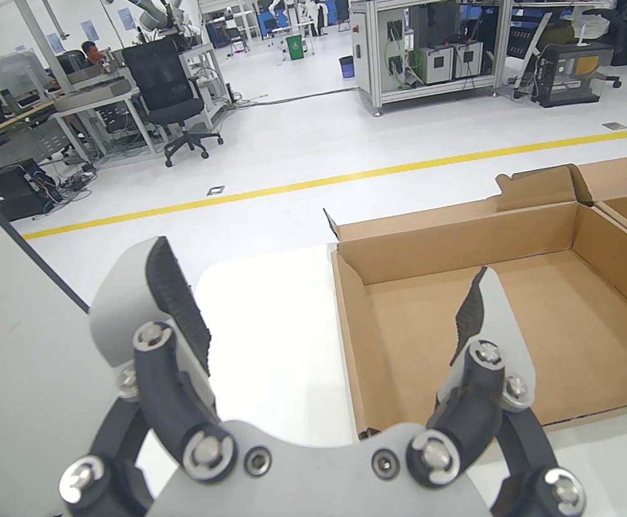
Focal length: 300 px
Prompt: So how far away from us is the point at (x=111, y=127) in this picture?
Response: 3.58 m

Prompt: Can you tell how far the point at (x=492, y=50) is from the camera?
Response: 2.68 m

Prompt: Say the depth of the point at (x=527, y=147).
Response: 1.96 m

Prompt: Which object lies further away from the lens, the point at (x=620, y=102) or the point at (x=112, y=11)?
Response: The point at (x=112, y=11)

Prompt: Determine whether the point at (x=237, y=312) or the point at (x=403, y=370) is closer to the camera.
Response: The point at (x=403, y=370)

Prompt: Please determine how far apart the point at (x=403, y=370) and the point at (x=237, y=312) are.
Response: 0.23 m

